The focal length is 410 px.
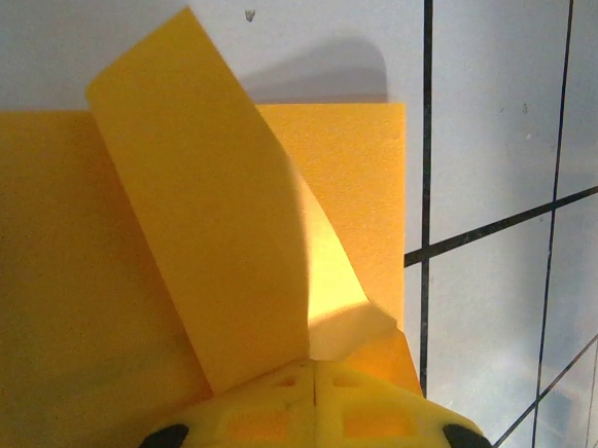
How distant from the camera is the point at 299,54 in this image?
0.08 m

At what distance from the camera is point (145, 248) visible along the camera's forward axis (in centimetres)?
6.7

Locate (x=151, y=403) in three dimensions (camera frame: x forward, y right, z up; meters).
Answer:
(0.071, -0.026, -0.032)

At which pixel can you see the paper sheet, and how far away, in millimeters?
(67, 294), 60 millimeters

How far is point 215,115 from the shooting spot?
0.07 metres

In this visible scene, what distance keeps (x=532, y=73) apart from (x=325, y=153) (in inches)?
4.29

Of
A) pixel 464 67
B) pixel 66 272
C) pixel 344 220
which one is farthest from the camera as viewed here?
pixel 464 67

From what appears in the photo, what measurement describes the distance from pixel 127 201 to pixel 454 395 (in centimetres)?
13.1

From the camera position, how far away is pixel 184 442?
0.195 feet

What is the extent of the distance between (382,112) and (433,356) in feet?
0.26

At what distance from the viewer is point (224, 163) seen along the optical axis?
2.65 inches

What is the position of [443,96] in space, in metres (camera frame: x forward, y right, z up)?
(0.115, 0.041, 0.036)

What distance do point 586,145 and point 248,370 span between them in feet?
0.67

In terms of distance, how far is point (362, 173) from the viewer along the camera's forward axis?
3.80 inches

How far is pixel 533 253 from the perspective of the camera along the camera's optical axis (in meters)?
0.17

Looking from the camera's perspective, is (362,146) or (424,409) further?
(362,146)

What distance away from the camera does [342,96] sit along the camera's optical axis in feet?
0.30

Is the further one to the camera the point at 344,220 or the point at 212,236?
the point at 344,220
